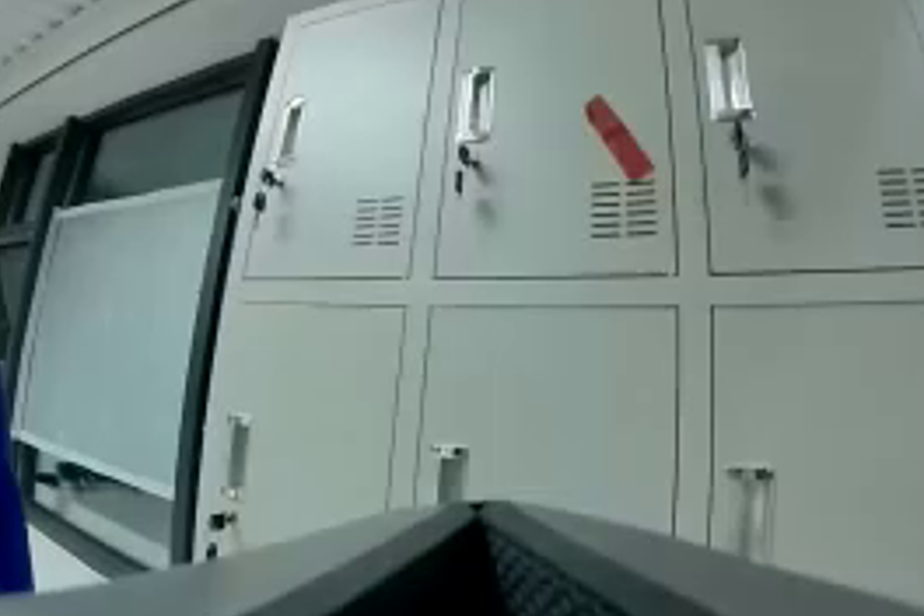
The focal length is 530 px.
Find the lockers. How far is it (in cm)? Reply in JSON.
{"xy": [579, 239], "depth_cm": 52.1}
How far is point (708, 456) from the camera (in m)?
0.43
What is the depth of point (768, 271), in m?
0.45
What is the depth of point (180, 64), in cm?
209.6
